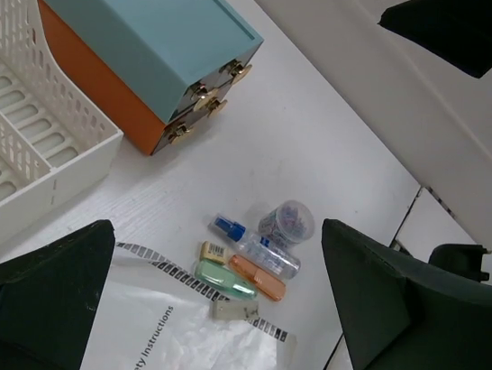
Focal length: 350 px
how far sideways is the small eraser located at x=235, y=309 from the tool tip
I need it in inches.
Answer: 0.6 inches to the right
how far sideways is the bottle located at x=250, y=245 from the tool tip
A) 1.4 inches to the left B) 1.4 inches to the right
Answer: B
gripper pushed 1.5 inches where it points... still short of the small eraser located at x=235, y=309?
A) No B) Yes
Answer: B
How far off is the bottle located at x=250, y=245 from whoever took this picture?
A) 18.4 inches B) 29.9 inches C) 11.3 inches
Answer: A
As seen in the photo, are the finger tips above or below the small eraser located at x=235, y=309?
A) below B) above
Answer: B
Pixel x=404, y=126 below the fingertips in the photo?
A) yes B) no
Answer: B
